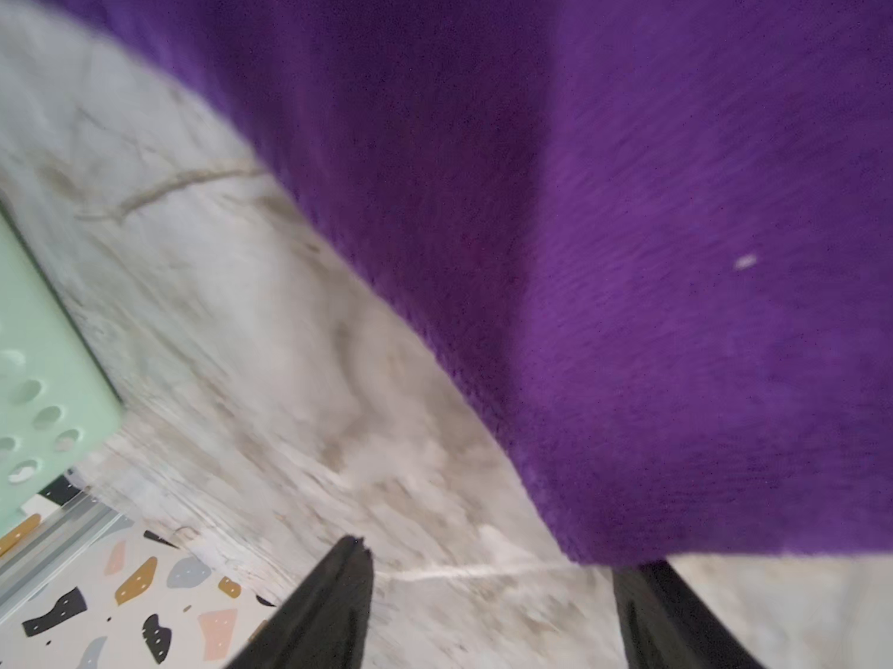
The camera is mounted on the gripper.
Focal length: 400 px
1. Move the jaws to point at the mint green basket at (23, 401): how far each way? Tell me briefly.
Approximately 16.7 cm to the left and 0.2 cm up.
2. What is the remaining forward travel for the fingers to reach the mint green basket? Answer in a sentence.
The mint green basket is 5.2 cm ahead.
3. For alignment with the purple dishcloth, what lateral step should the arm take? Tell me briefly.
2.4 cm to the right, roughly.
